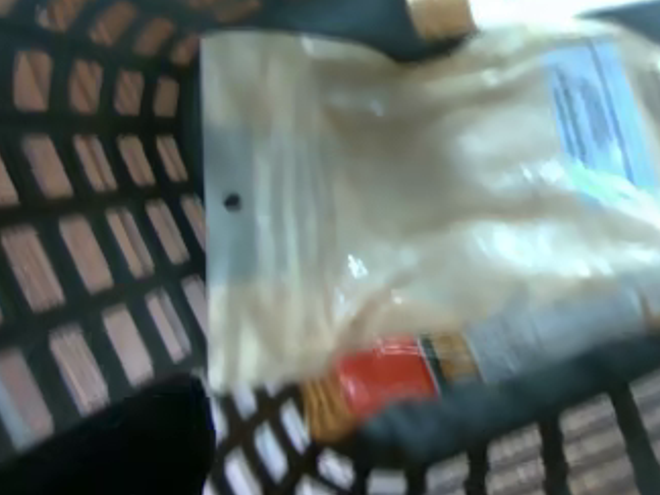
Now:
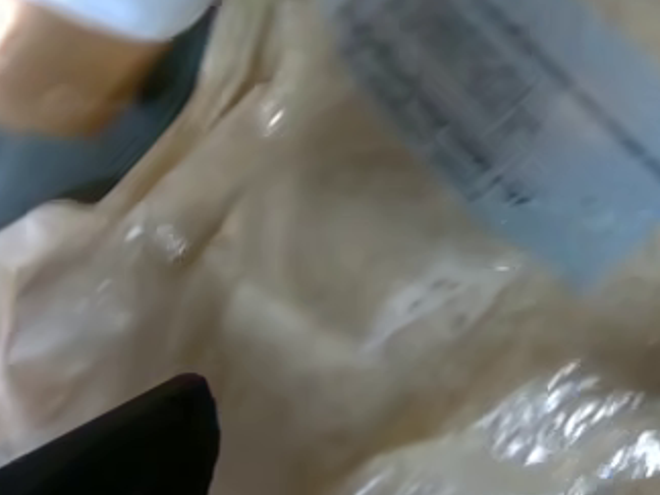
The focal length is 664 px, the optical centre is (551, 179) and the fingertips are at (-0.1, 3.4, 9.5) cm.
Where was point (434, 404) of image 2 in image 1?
[511, 214]
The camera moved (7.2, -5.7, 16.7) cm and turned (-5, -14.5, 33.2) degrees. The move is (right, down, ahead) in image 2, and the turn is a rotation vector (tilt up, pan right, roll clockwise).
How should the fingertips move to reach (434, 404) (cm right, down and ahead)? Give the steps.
In image 1: (511, 214)
Lens distortion: small
Without the rotation = (511, 214) rotated by (5, 14.5, -33.2) degrees = (681, 127)
Parallax in y = 127 - 404 = -277 px
Pixels from centre = 127 - 179 = -52 px
Depth = (focal length * move down - pixels from centre * move ahead) / parallax = (664 * (-5.7) - (-52) * 16.7) / (-277) = (-3784.8 - (-868.4)) / (-277) = -2916.4 / (-277) = 10.5 cm
Right of the camera = (x - centre x) * depth / focal length = (434 - 551) * 10.5 / 664 = -1.9 cm
Down from the camera = (y - centre y) * depth / focal length = (404 - 179) * 10.5 / 664 = 3.6 cm
Offset = (right, down, depth) - fingertips = (-1.9, 3.6, 10.5) - (-0.1, 3.4, 9.5) = (-1.8, 0.2, 1.0) cm
Between the fingers? maybe
